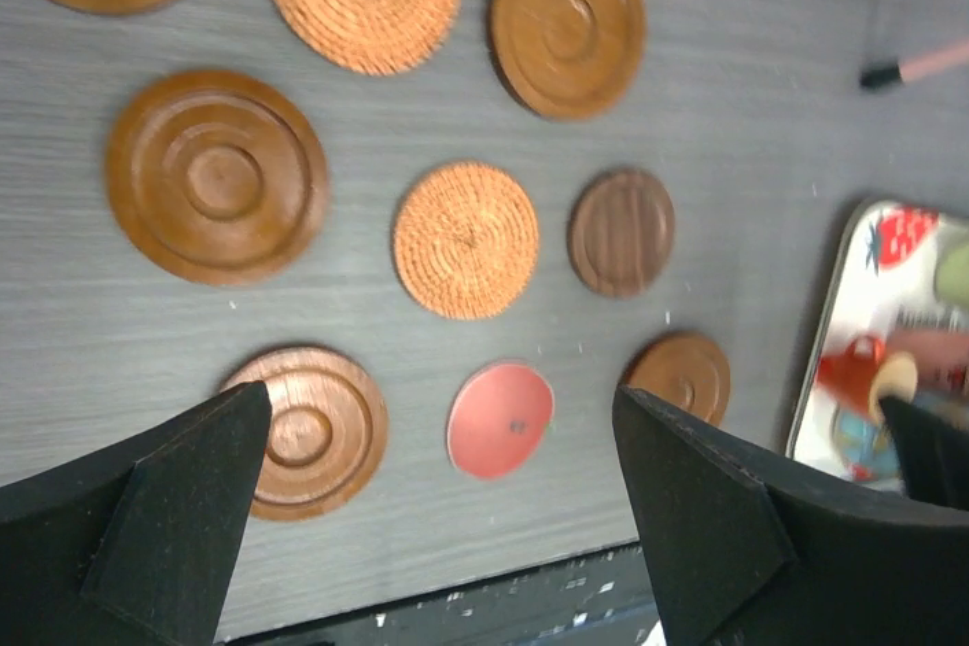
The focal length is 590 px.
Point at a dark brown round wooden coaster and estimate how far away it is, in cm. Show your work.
Position in the image: (622, 231)
Edge pixels: (621, 169), (621, 296)
Size in the image = 296 - 169 = 127 px
True size ≈ 8.9 cm
Distance = focal length · true size / size in the image = 590 · 8.9 / 127 = 41.3 cm
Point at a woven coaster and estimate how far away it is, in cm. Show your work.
Position in the image: (375, 29)
Edge pixels: (295, 31), (448, 31)
Size in the image = 448 - 295 = 153 px
True size ≈ 8.6 cm
Distance = focal length · true size / size in the image = 590 · 8.6 / 153 = 33.2 cm
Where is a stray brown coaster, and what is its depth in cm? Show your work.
Position in the image: (217, 172)
Edge pixels: (142, 252), (290, 103)
Size in the image = √((290 - 142)² + (252 - 103)²) = 210 px
True size ≈ 10.8 cm
Distance = focal length · true size / size in the image = 590 · 10.8 / 210 = 30.3 cm
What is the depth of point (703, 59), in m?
0.417
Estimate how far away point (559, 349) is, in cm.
42.3
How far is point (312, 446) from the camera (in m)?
0.361
